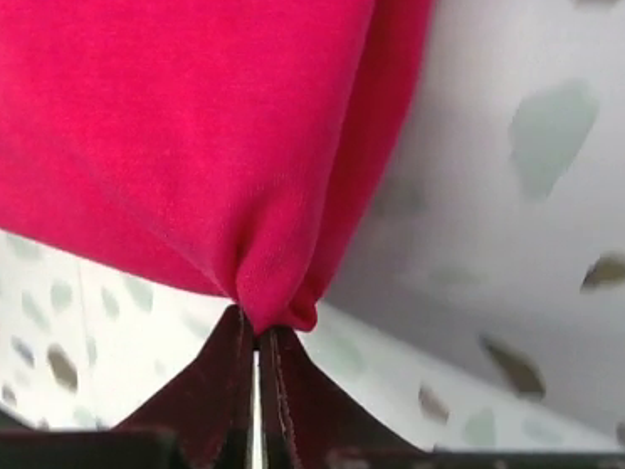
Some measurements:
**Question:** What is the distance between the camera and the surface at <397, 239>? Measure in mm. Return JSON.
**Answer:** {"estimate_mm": 141}

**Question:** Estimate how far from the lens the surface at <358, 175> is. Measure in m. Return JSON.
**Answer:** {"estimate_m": 0.132}

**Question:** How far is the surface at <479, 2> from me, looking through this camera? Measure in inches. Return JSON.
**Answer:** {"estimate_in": 4.4}

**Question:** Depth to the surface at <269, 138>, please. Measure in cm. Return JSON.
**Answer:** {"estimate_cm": 12.5}

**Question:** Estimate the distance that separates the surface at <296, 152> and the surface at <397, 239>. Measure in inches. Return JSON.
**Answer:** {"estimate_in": 1.2}

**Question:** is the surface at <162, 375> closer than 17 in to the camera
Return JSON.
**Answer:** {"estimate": true}

